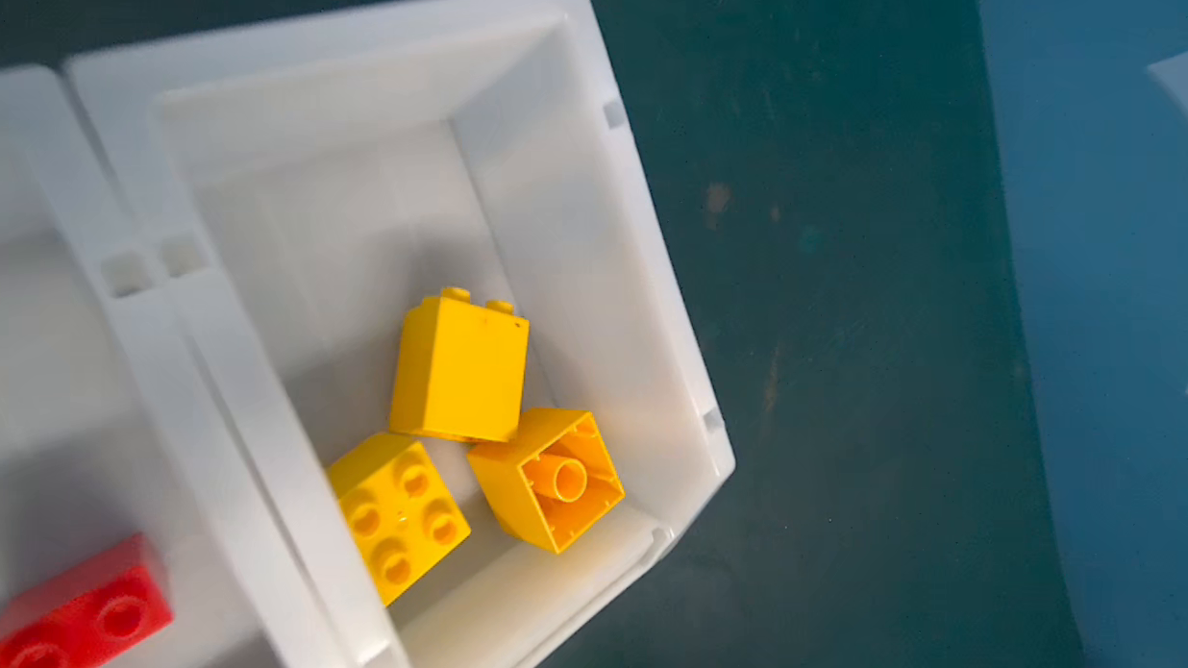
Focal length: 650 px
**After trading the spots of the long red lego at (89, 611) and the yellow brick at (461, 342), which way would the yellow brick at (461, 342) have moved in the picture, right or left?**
left

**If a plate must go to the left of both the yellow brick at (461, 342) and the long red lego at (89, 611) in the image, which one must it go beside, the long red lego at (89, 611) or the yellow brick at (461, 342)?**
the long red lego

